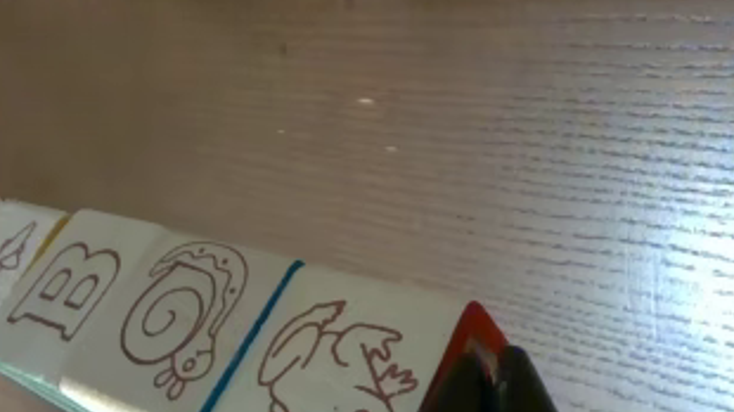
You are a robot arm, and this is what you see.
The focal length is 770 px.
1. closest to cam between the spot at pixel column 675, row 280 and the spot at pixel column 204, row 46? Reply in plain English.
Looks like the spot at pixel column 675, row 280.
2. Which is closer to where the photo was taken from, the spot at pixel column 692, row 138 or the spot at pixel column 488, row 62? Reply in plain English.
The closer one is the spot at pixel column 692, row 138.
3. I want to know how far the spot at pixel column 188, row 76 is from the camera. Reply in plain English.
The camera is 0.31 metres from the spot at pixel column 188, row 76.
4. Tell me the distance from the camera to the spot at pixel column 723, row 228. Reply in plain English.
Depth: 0.19 metres.
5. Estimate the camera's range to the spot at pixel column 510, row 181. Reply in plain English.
About 0.23 metres.
